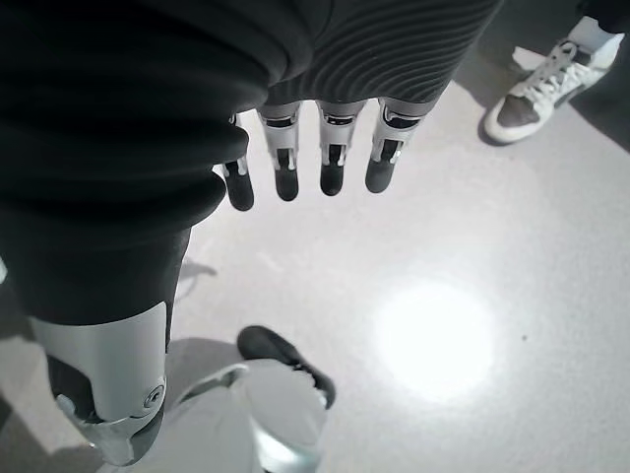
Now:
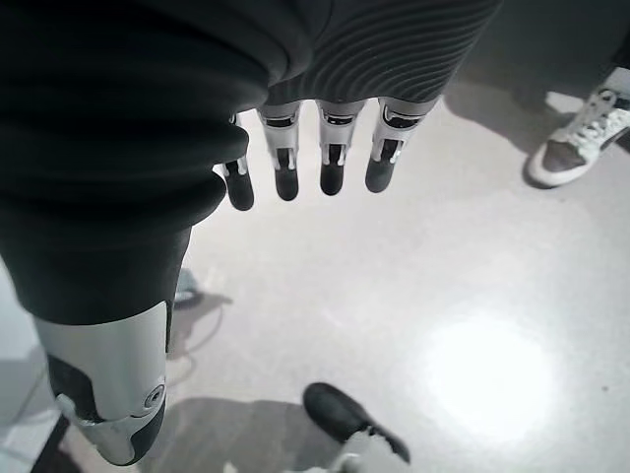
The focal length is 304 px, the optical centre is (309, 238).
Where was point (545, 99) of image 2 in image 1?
[510, 53]
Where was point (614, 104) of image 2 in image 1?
[573, 58]
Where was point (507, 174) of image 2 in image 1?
[463, 130]
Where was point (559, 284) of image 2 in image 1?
[497, 239]
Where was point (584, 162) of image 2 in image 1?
[537, 118]
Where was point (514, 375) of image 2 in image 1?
[443, 322]
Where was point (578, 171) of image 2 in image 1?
[531, 128]
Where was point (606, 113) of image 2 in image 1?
[565, 67]
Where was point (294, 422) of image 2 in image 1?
[225, 357]
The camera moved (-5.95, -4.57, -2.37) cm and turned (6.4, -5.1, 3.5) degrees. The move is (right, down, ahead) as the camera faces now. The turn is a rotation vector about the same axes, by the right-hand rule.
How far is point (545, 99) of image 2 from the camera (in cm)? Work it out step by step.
In image 1: (510, 53)
Lens distortion: small
Without the rotation = (510, 53) rotated by (-6.4, 5.1, -3.5) degrees = (526, 75)
Shift in y = 75 − 99 = -24 px
Pixels from centre = 75 − 238 = -163 px
Depth = (focal length × move down − pixels from centre × move ahead) ÷ shift = (304 × (-4.57) − (-163) × (-2.37)) ÷ (-24) = (-1389.28 − 386.31) ÷ (-24) = -1775.59 ÷ (-24) = 74.0 cm
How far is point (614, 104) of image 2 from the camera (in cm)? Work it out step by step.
In image 1: (573, 58)
Lens distortion: small
Without the rotation = (573, 58) rotated by (-6.4, 5.1, -3.5) degrees = (594, 72)
Shift in y = 72 − 104 = -32 px
Pixels from centre = 72 − 238 = -166 px
Depth = (focal length × move down − pixels from centre × move ahead) ÷ shift = (304 × (-4.57) − (-166) × (-2.37)) ÷ (-32) = (-1389.28 − 393.42) ÷ (-32) = -1782.7 ÷ (-32) = 55.7 cm
